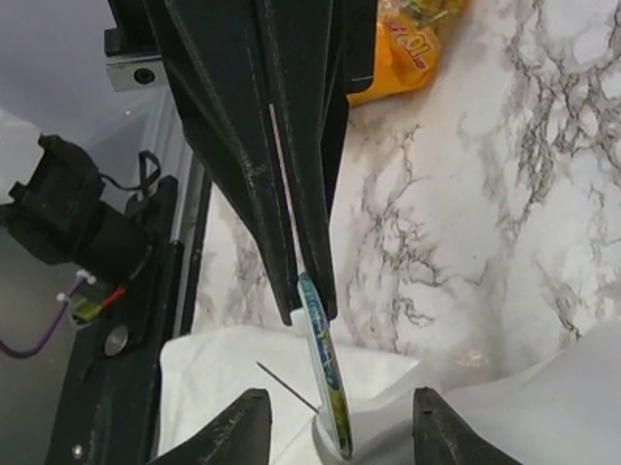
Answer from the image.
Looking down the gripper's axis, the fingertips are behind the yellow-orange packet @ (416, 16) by 39.8 cm.
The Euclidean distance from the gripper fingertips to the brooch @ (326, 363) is 2.2 cm.
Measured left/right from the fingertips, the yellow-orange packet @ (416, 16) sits 4.8 cm right.
